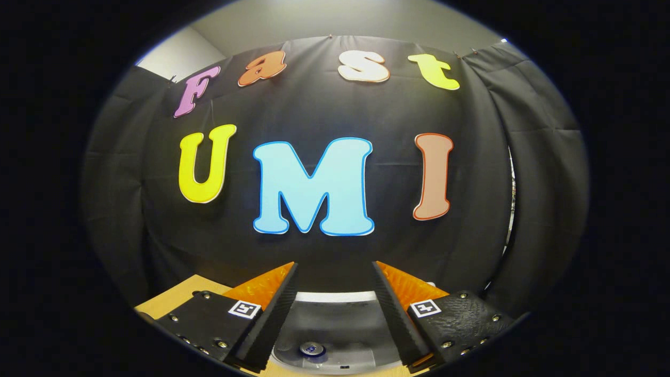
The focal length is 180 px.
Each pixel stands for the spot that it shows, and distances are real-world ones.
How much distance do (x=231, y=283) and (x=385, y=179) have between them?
74.4cm

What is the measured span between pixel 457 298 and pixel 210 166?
65.1cm

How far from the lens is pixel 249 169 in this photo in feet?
1.525

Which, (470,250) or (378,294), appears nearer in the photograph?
(378,294)

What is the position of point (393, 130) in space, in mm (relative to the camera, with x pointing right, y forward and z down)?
(169, 449, -193)

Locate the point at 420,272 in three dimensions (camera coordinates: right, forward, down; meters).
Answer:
(0.320, 0.498, 0.352)

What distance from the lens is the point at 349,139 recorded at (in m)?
0.449

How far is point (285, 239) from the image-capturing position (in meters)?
0.464

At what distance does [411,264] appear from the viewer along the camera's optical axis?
0.493 meters

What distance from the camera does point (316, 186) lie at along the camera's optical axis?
17.56 inches

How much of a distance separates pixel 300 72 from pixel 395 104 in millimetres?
354

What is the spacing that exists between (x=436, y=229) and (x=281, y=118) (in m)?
0.643

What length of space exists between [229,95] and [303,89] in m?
0.313

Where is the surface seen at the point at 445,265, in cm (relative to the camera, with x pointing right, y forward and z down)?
(43.3, 49.6, 33.7)

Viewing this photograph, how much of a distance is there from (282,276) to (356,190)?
348 millimetres

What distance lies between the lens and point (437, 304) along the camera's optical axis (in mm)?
58

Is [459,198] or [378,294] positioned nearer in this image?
[378,294]

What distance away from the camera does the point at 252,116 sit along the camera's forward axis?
46.8 cm

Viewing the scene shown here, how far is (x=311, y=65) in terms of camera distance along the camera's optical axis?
464 mm

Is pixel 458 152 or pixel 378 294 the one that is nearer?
pixel 378 294

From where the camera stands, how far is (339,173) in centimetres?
44.4
